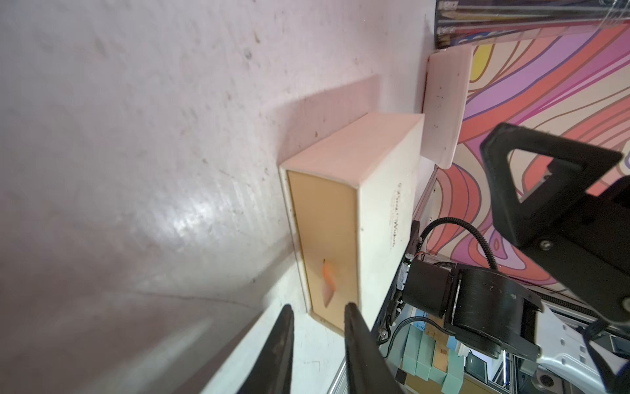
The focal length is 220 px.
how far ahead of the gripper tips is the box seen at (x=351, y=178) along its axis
0.008 m
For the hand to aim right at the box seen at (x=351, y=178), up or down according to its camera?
up
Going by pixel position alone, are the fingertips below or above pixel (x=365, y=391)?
above
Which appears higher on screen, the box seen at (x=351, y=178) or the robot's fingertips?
the box seen at (x=351, y=178)
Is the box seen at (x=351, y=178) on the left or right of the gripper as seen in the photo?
right
